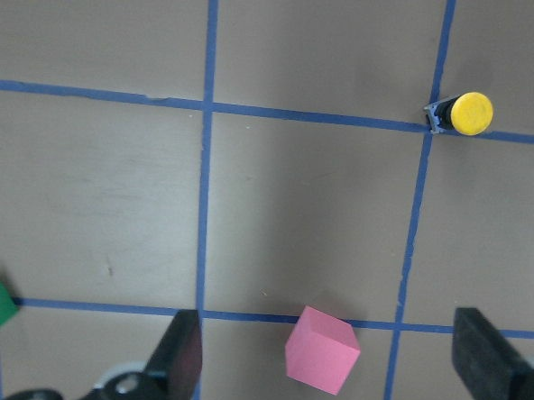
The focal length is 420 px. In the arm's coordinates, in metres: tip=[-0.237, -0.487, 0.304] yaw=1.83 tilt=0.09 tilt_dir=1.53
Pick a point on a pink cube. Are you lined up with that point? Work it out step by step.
Pink cube: at (321, 349)
Going straight down, the gripper lands at: (287, 184)
Gap right in the image ≈ 0.027 m
Gap up in the image ≈ -0.162 m
Image right, in the arm's axes = (cos(yaw), sin(yaw)) = (cos(1.83), sin(1.83)) = (-0.256, 0.967)
Image up, in the arm's axes = (-sin(yaw), cos(yaw)) = (-0.967, -0.256)
Move = gap right × image right + gap up × image up = 0.027 × (-0.256, 0.967) + (-0.162) × (-0.967, -0.256) = (0.150, 0.068) m
Target = tip + move = (-0.237, -0.487) + (0.150, 0.068) = (-0.087, -0.419) m
Distance to move = √(0.150² + 0.068²) = 0.165 m
Lined up (within 0.02 m)? 0.165 ≥ 0.02, so no
